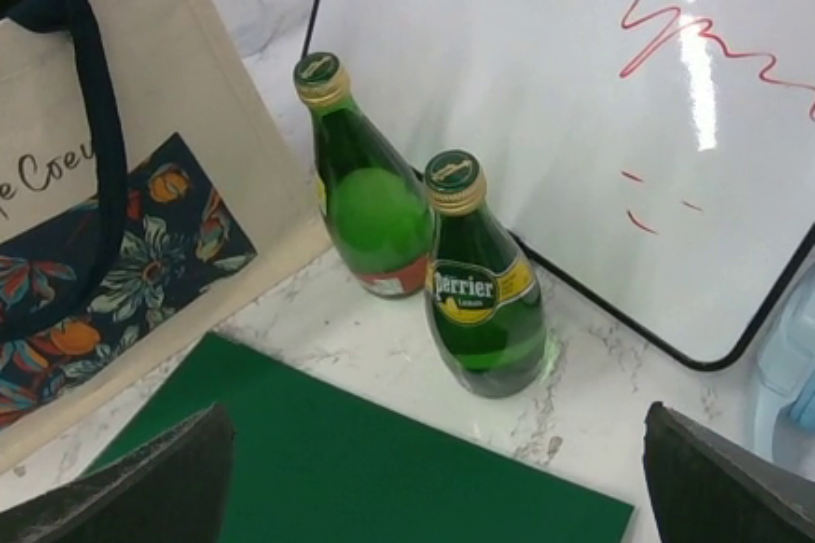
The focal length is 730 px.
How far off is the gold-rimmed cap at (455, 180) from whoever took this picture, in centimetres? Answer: 32.1 cm
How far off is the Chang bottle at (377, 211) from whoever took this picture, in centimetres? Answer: 44.4 cm
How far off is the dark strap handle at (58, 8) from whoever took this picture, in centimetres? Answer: 32.2 cm
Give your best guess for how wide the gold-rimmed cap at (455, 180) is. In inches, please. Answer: 1.0 in
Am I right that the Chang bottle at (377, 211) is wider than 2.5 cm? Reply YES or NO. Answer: YES
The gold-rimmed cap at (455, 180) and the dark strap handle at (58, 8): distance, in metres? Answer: 0.193 m
